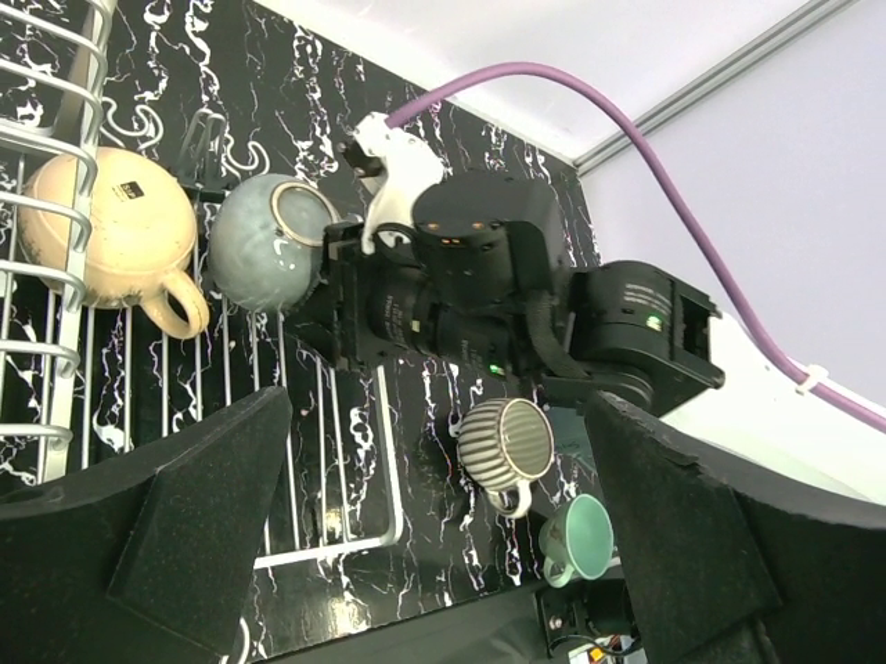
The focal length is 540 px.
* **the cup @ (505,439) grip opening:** 10 cm
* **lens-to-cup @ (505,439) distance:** 59 cm
